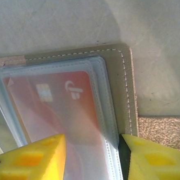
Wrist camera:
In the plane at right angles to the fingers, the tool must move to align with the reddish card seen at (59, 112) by 1.9 cm to the left and 1.6 cm up.
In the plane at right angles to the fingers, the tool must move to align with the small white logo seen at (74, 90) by 1.0 cm to the left and 3.1 cm up.
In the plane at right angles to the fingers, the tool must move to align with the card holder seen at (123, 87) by 1.5 cm to the right and 3.4 cm up.
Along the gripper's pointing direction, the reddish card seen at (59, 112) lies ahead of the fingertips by 0.8 cm.
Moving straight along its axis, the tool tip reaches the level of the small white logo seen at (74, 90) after 0.6 cm.
